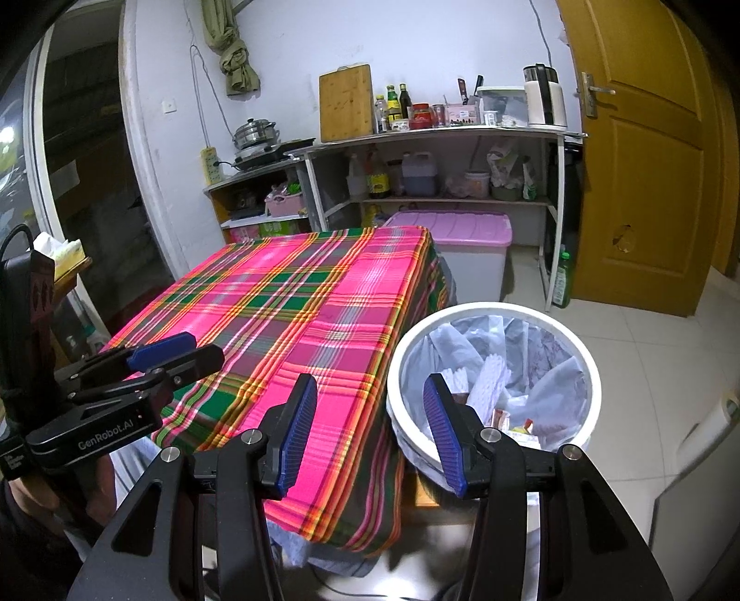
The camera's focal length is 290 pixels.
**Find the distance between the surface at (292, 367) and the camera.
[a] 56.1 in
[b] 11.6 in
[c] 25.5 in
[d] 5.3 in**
b

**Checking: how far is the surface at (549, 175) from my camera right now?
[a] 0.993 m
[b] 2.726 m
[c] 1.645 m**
a

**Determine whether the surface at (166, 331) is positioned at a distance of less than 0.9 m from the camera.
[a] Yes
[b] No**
a

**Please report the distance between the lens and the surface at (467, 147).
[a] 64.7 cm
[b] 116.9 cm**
b

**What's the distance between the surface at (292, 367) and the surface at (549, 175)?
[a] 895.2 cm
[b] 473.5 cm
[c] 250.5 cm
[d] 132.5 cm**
d

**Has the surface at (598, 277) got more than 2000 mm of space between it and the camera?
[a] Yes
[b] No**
b

